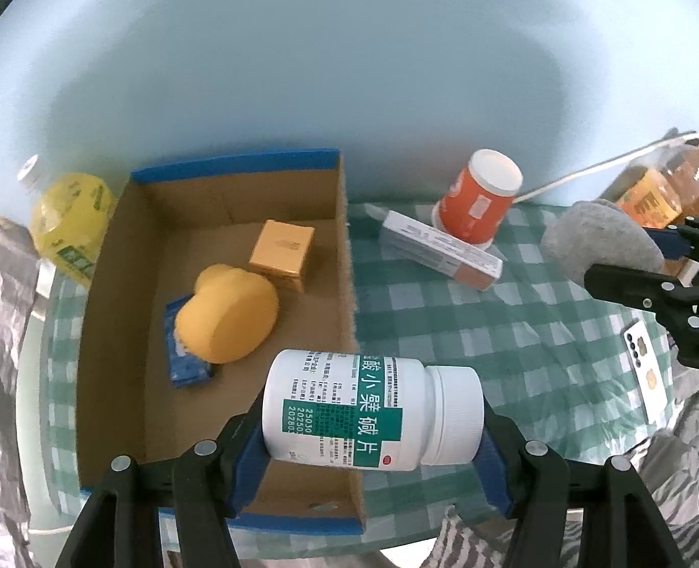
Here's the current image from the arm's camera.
At what distance from the camera does pixel (505, 448) appear?
[A] 0.07 m
[B] 0.59 m
[C] 0.29 m
[D] 0.14 m
=> A
How much is the distance from pixel (535, 368) to pixel (505, 448)?
[A] 0.49 m
[B] 0.17 m
[C] 0.29 m
=> C
What's the camera depth reading for pixel (214, 426)?
[A] 0.50 m
[B] 0.13 m
[C] 0.26 m
=> C
Is pixel (495, 395) nearer than 0.2 m to the camera or not?
[A] Yes
[B] No
=> B
I want to know how far pixel (535, 368) is from the camera.
[A] 0.58 m
[B] 0.16 m
[C] 0.30 m
[D] 0.08 m
=> C
distance from pixel (214, 426) to pixel (495, 395)?
[A] 0.29 m
[B] 0.57 m
=> A
More than 0.68 m between the camera and pixel (431, 280)?
[A] Yes
[B] No
=> B
